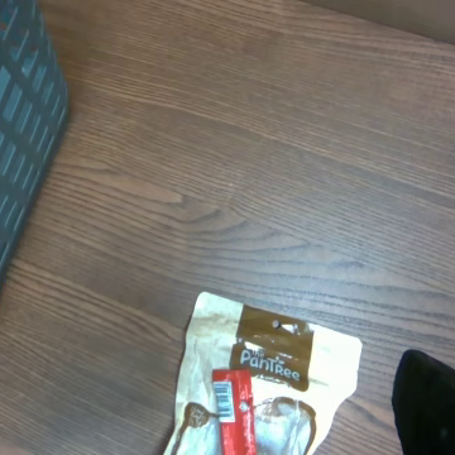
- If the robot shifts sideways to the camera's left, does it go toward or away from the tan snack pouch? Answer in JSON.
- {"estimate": "away from"}
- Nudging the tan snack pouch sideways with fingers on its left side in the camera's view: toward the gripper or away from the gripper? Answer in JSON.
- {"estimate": "away from the gripper"}
